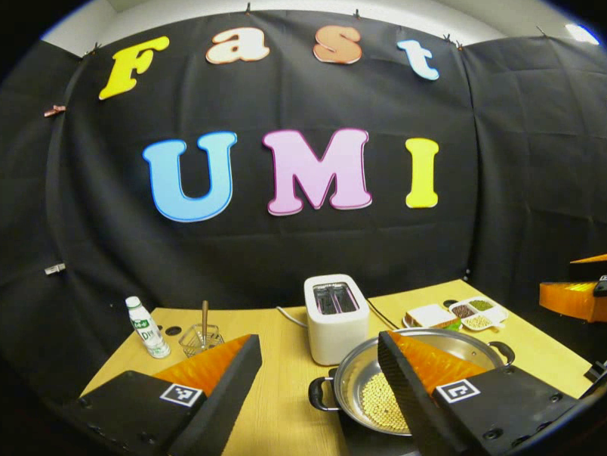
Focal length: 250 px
[request] By what amount is the bottle at (x=146, y=328) deeper than point (x=262, y=397)? I need it in centimeters. Leave out the unit.
[reply] 6.9
[request] What depth would a depth sensor at the camera report for point (x=499, y=194)? I need it in centimeters. Leave out the unit.
[reply] 82.8
[request] What is the distance between the bottle at (x=146, y=328) and point (x=499, y=194), measured point to point? I need it in centimeters. Leave out the unit.
[reply] 138.4
[request] What's the distance from my viewpoint to point (x=167, y=178)? I need it in centimeters. Leave out the unit.
[reply] 72.5
[request] Camera-to-point (x=502, y=192) range? I need it in centimeters. Leave out the unit.
[reply] 81.4
[request] In the actual world, point (x=167, y=178) is how far from point (x=502, y=192)? I need it in centimeters. Leave out the unit.
[reply] 135.1
[request] Any idea how far point (x=374, y=166) is from point (x=356, y=53)? I need it in centimeters. Leave out the unit.
[reply] 55.6
